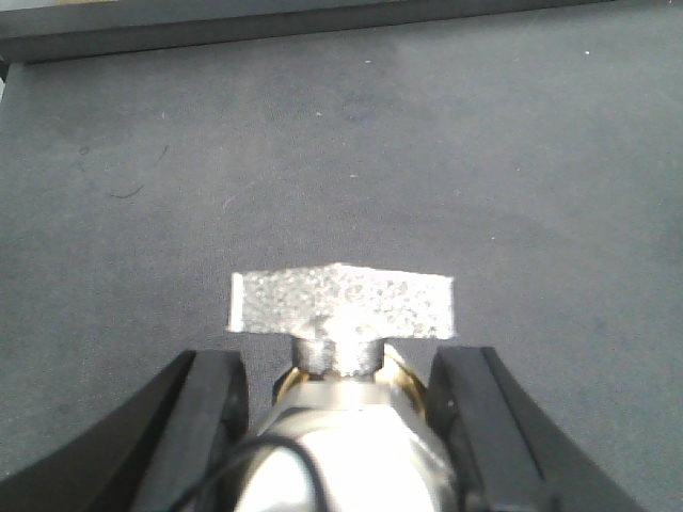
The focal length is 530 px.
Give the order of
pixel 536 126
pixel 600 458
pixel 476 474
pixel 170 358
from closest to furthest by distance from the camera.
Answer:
pixel 476 474
pixel 600 458
pixel 170 358
pixel 536 126

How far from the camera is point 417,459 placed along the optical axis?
8.7 cm

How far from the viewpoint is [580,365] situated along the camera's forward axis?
0.484 m

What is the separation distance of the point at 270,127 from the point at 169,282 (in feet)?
0.809

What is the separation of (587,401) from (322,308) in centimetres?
43.1

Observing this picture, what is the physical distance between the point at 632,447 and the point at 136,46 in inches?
29.23

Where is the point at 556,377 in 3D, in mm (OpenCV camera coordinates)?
(203, 130, 477)

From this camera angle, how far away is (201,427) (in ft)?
0.296

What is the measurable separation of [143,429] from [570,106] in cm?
73.3

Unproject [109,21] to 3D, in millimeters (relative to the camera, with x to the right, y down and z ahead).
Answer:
(-290, -277, 700)

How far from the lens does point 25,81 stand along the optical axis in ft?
2.408

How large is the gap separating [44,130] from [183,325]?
0.354 metres

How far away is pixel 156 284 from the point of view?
538 mm

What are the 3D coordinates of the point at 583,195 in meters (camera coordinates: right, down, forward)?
(0.289, -0.042, 0.608)

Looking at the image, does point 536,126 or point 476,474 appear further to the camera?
point 536,126

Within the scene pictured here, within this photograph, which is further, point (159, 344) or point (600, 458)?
point (159, 344)

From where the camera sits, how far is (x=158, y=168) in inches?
25.04

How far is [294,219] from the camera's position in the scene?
0.588 meters

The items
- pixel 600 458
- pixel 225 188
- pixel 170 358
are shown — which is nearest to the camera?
pixel 600 458

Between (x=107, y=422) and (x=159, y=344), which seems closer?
(x=107, y=422)

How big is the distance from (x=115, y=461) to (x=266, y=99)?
0.667m

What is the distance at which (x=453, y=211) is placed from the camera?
0.594 metres

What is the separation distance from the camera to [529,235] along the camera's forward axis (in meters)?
0.574
